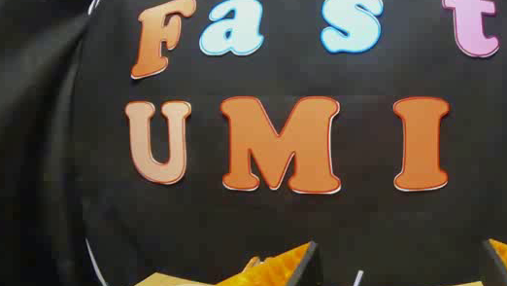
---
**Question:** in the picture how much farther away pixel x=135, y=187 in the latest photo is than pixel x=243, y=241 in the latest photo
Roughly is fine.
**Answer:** Approximately 17cm.

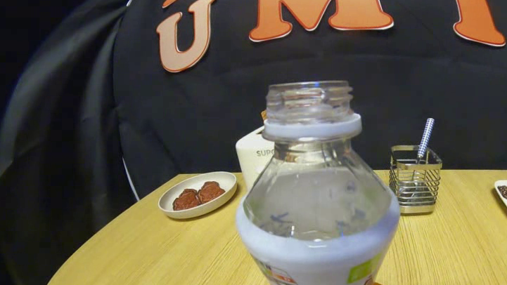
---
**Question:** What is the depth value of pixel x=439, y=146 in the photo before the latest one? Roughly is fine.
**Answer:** That's 74cm.

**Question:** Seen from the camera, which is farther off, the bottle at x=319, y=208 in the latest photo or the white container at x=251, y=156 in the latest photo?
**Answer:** The white container is deeper.

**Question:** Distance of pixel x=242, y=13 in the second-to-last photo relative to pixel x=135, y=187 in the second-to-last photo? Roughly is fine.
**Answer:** ~78cm

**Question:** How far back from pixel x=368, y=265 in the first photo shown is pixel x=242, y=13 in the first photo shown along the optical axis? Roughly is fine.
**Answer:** Estimated 18cm.

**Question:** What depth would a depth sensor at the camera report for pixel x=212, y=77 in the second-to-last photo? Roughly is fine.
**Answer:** Its depth is about 101cm.

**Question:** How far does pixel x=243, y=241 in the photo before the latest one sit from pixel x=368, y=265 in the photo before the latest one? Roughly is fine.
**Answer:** Roughly 38cm.

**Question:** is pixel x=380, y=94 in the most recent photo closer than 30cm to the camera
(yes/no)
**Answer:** no

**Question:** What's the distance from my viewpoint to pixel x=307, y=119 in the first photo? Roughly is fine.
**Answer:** It's about 87cm away.

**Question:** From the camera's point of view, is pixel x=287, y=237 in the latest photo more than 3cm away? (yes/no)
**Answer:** yes

